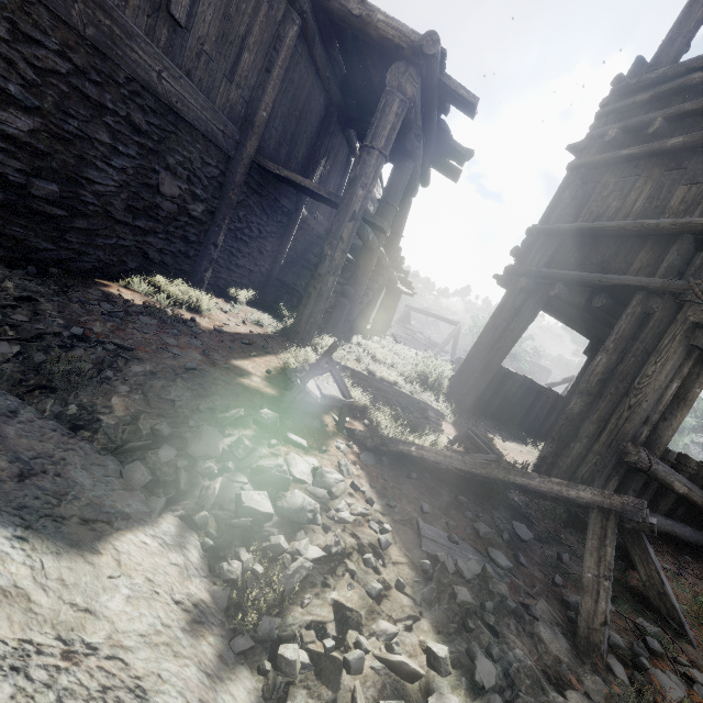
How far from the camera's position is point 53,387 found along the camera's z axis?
230cm

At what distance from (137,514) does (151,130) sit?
176 inches

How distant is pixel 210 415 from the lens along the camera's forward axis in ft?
8.69

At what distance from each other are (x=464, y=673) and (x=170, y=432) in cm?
205

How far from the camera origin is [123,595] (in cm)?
135

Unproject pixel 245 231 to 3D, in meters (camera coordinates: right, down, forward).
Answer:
(-2.07, -2.35, 6.87)

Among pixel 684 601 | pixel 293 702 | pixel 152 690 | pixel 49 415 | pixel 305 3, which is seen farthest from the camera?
pixel 305 3

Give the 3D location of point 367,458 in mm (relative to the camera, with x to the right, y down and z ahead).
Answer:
(134, 901, 2957)

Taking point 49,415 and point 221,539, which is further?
point 49,415

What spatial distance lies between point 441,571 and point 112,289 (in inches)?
178

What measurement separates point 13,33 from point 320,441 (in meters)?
4.07

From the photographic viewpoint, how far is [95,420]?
7.22ft

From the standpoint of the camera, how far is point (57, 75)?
314 centimetres

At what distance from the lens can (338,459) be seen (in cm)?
279

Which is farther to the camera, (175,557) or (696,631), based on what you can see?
(696,631)

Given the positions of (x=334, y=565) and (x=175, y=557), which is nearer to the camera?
(x=175, y=557)

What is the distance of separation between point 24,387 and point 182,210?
3749 millimetres

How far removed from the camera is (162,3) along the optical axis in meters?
3.73

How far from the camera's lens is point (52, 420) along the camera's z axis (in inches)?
82.7

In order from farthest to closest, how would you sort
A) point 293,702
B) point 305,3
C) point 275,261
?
point 275,261
point 305,3
point 293,702

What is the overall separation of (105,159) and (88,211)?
1.96ft

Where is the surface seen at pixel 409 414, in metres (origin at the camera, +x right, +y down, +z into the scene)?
(0.67, 0.73, 4.06)

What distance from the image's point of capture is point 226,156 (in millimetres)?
5633
